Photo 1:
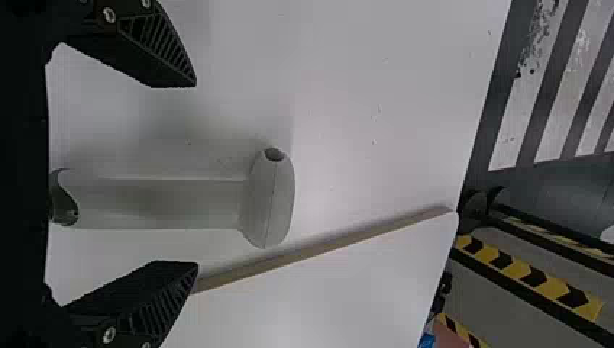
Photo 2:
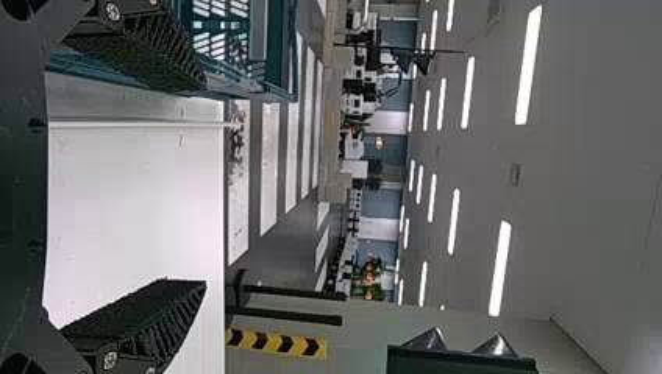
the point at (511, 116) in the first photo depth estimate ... 209.9 cm
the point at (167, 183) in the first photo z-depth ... 21.8 cm
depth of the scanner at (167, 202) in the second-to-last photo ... 21.2 cm
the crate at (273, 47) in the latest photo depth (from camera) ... 44.0 cm
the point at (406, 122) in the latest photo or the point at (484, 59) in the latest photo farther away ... the point at (406, 122) in the latest photo
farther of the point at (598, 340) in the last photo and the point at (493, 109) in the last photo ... the point at (493, 109) in the last photo
